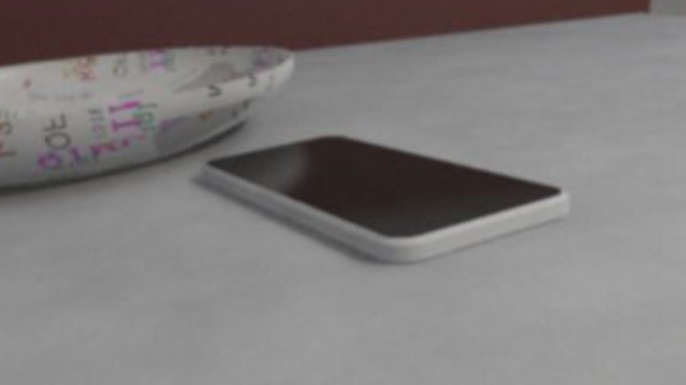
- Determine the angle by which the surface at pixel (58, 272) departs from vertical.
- ~90 deg
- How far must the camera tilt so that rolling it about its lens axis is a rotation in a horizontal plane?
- ~74 deg
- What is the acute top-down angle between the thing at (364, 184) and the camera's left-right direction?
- ~58 deg
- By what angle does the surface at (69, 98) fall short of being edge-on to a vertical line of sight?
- ~61 deg
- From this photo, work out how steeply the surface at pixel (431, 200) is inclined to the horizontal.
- ~0 deg
